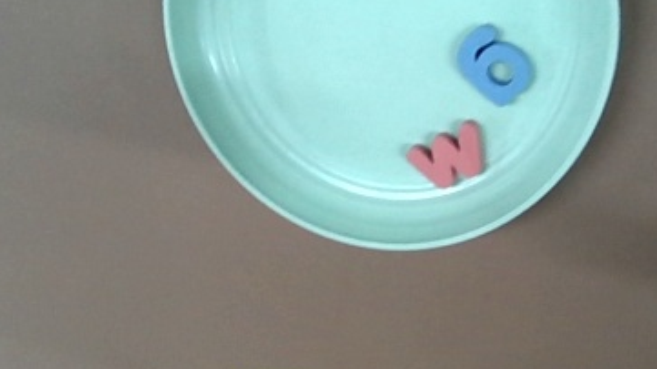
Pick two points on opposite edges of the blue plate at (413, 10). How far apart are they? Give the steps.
True size ≈ 19.6 cm
Endpoints: (164, 10), (617, 10)
Apparent size = 617 − 164 = 453 px
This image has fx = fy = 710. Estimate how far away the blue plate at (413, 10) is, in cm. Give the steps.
Distance from the camera = focal length × true size ÷ apparent size = 710 × 19.6 ÷ 453 = 30.7 cm
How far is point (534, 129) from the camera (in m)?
0.311
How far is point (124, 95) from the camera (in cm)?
38.1
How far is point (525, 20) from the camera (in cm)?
29.7
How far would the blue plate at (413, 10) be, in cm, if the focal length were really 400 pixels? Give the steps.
Distance from the camera = focal length × true size ÷ apparent size = 400 × 19.6 ÷ 453 = 17.3 cm
